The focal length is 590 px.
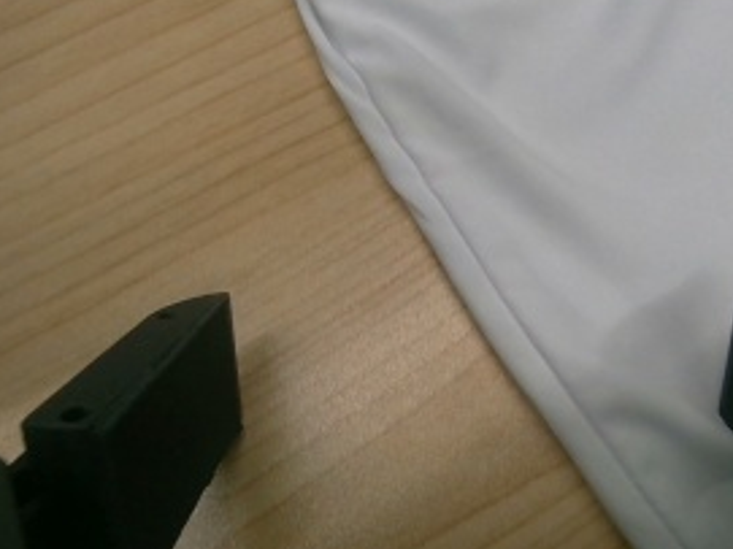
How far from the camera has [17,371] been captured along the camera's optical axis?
0.113 meters

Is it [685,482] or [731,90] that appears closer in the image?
[685,482]

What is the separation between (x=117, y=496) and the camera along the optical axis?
62 mm

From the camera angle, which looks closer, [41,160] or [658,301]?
[658,301]

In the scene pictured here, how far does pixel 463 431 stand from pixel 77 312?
7.6 cm

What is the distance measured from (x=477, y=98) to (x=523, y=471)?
78 millimetres

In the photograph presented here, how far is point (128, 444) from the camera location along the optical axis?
0.064m

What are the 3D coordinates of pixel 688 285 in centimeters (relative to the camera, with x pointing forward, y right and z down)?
(11.0, 6.3, 0.2)

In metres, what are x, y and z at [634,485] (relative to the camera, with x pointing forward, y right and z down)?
(0.096, 0.046, 0.036)

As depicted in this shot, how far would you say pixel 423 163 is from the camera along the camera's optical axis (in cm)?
12.2

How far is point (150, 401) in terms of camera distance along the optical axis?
68 millimetres

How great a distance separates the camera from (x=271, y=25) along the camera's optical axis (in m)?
0.139

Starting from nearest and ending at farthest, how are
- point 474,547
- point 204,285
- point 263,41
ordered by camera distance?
point 474,547, point 204,285, point 263,41

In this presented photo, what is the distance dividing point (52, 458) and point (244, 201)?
0.231 ft

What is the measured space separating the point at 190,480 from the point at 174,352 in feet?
0.056

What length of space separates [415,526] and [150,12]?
5.02 inches

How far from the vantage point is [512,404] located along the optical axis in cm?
10.3

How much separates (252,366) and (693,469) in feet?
0.265

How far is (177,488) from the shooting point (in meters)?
0.074

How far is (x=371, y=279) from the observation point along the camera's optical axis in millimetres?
114

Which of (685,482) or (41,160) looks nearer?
(685,482)

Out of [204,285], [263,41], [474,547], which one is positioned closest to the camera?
[474,547]

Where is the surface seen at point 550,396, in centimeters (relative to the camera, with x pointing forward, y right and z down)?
(10.2, 3.3, 2.2)
